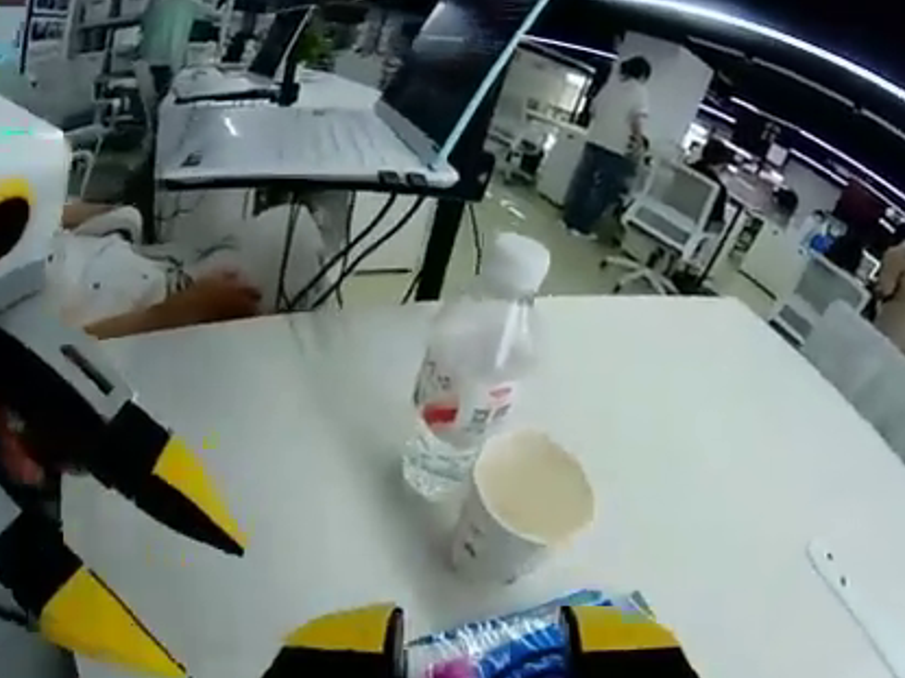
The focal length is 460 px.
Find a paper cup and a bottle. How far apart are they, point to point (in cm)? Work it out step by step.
Paper cup: at (526, 506), depth ≈ 22.5 cm
Bottle: at (483, 343), depth ≈ 22.9 cm
Difference across the image ≈ 8.4 cm
Depth difference = 22.9 - 22.5 = 0.4 cm
Distance = √(difference across the image² + depth difference²) = √(8.4² + 0.4²) = 8.4 cm
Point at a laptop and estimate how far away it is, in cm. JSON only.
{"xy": [391, 142], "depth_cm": 43.0}
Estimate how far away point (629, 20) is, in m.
3.695
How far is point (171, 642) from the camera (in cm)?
18.0
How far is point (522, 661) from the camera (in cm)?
18.9
